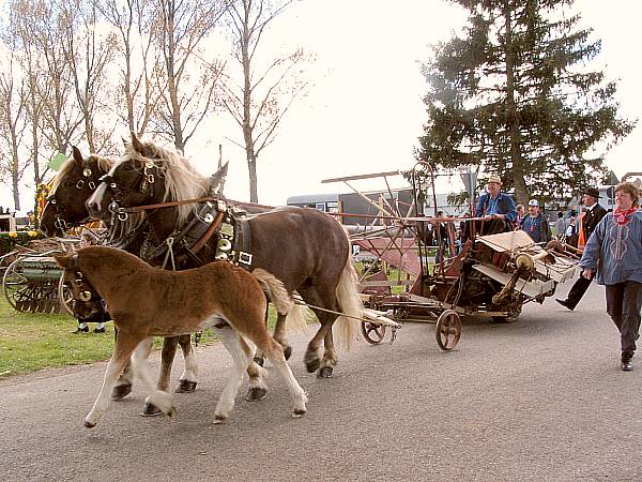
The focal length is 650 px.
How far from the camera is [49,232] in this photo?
5805 mm

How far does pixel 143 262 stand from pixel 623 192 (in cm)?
479

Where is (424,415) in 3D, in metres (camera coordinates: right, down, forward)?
(0.78, 1.32, 4.96)

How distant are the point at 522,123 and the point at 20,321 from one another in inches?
771

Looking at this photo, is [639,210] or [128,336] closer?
[128,336]

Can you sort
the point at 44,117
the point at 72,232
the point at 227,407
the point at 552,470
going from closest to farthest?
the point at 552,470 → the point at 227,407 → the point at 72,232 → the point at 44,117

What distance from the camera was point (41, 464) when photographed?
4035 mm

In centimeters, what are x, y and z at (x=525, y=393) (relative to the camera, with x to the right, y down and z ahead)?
(174, 129, 553)

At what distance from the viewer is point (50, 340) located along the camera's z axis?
8664 mm

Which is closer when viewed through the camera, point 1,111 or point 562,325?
point 562,325

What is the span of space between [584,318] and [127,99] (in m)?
14.1

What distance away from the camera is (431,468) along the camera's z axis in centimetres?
387

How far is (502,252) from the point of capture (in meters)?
8.67

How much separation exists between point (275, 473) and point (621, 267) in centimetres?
434

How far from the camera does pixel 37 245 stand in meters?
11.4

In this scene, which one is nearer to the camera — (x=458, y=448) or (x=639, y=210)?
(x=458, y=448)

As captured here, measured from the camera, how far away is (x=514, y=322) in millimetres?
9625

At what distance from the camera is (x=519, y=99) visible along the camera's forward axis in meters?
25.0

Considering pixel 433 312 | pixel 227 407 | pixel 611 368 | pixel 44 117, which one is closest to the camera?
pixel 227 407

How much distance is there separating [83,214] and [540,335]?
19.1 ft

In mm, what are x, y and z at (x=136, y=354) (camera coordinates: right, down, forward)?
(-1375, 841, 4863)

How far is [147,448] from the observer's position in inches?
170

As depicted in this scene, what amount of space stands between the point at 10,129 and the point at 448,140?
18.4m
